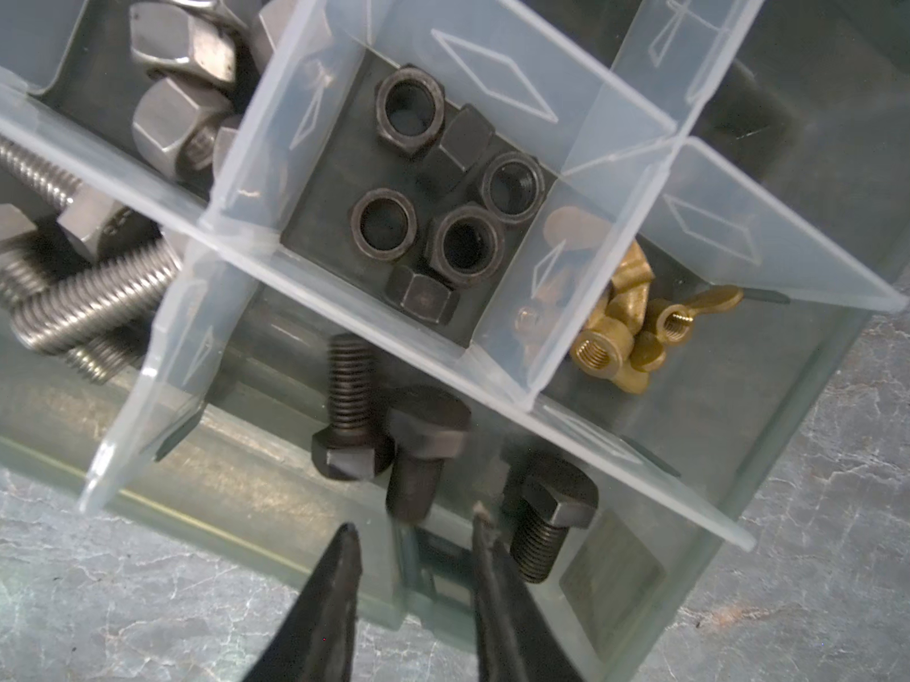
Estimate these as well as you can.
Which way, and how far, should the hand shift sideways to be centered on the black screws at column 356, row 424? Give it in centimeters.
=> Should be 2.1 cm left.
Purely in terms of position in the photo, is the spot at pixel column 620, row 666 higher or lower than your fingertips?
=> The spot at pixel column 620, row 666 is lower in the photo.
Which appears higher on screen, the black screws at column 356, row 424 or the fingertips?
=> The black screws at column 356, row 424 is higher in the picture.
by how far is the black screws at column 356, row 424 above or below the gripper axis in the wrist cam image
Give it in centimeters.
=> The black screws at column 356, row 424 is 0.9 cm up.
